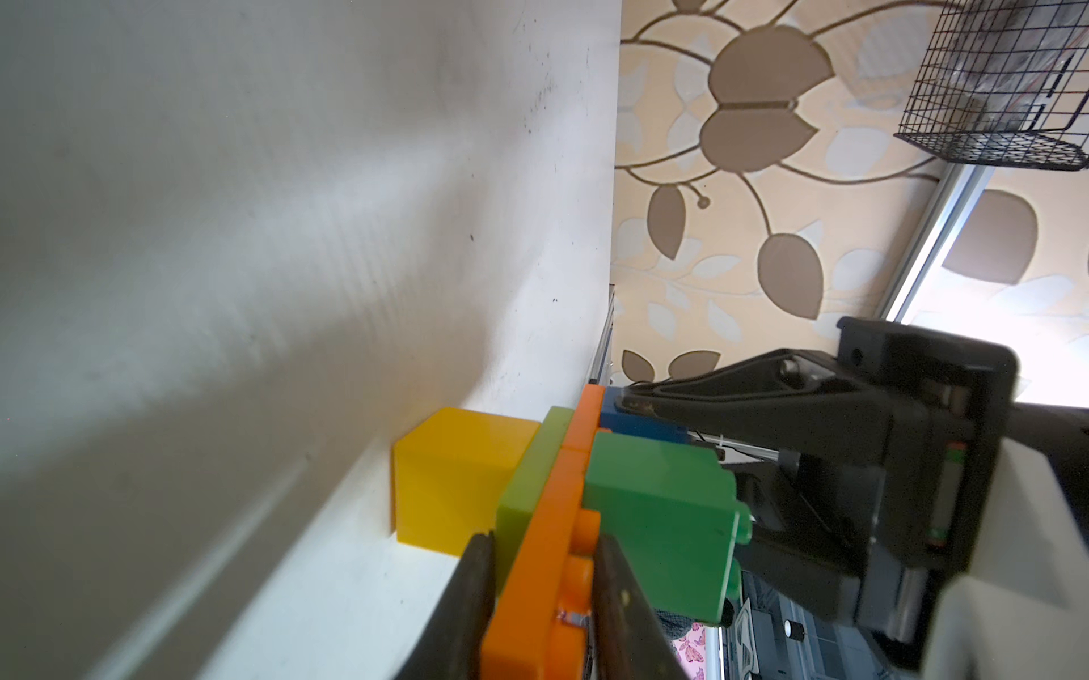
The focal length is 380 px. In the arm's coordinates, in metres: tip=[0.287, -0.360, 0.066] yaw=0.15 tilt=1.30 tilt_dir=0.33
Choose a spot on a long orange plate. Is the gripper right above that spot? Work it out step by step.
Long orange plate: at (547, 530)
Going straight down, the gripper lands at: (370, 512)
Offset right in the image: about -0.010 m (measured parallel to the ground, though from here the point appears right of the landing spot)
Offset up in the image: about 0.017 m (measured parallel to the ground, though from here the point appears below the landing spot)
Image right, in the arm's axes = (cos(yaw), sin(yaw)) = (cos(0.15), sin(0.15)) = (0.989, 0.149)
Image up, in the arm's axes = (-sin(yaw), cos(yaw)) = (-0.149, 0.989)
Move = offset right * image right + offset up * image up = -0.010 * (0.989, 0.149) + 0.017 * (-0.149, 0.989) = (-0.012, 0.015) m
New position = tip + move = (0.287, -0.360) + (-0.012, 0.015) = (0.275, -0.345) m
Distance to move = sqrt((-0.012)^2 + 0.015^2) = 0.019 m
Lined up (within 0.02 m)? 0.019 < 0.02, so yes
